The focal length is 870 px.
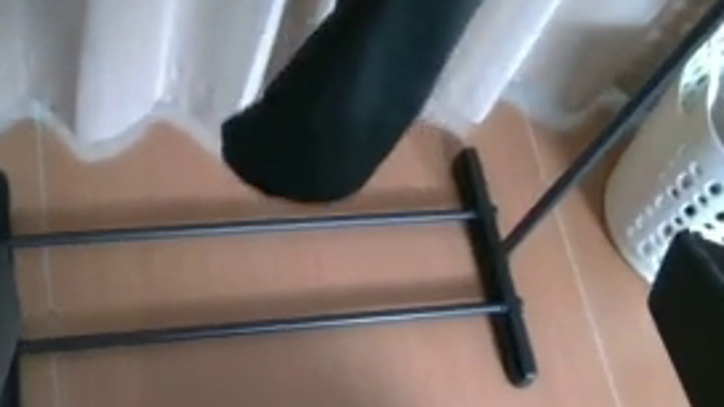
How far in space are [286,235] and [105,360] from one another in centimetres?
34.2

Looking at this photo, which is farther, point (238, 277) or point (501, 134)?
point (501, 134)

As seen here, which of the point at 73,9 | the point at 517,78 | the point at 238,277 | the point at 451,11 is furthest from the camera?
the point at 517,78

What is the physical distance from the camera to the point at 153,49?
1250 millimetres

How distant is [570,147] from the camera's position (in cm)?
158.8

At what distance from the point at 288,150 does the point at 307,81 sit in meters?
0.04

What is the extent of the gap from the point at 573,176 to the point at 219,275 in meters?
0.52

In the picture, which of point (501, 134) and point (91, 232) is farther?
point (501, 134)

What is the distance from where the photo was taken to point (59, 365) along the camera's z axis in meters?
1.15

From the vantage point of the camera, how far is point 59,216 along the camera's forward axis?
126.8cm

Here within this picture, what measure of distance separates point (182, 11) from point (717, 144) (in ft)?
2.40

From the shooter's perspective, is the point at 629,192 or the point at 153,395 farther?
the point at 629,192

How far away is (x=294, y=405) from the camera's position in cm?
121.1

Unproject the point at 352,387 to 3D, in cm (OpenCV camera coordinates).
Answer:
(-1.5, 26.8, 124.8)

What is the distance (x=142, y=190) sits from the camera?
133.2 centimetres

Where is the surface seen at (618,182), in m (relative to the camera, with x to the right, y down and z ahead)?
(0.412, -0.030, 1.467)

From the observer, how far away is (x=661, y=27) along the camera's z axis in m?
1.38

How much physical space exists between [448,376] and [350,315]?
0.17 meters

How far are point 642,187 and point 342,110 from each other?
102.6cm

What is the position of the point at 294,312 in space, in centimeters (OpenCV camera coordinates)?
(-10.3, 16.4, 128.4)

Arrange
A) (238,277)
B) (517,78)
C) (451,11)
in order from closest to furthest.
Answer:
1. (451,11)
2. (238,277)
3. (517,78)

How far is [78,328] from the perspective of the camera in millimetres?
1185

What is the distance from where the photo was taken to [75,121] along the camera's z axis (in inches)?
50.13
